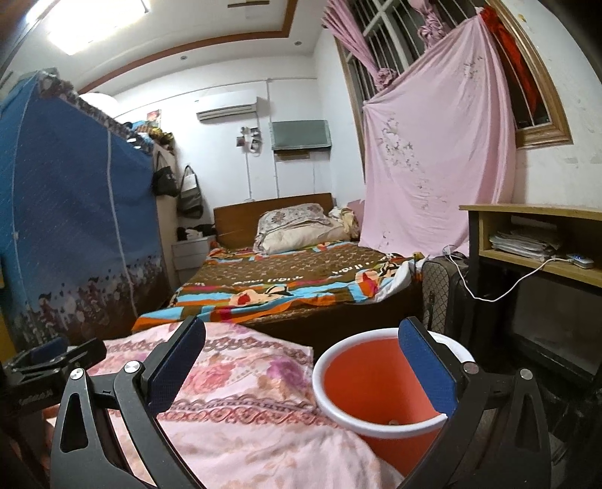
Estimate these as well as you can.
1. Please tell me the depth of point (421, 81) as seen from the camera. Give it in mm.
929 millimetres
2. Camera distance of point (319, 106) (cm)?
264.6 centimetres
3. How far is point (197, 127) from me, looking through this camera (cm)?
243.9 centimetres
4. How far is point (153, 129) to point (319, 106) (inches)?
83.4 inches
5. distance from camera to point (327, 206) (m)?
2.743 metres
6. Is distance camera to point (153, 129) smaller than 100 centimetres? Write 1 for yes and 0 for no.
0
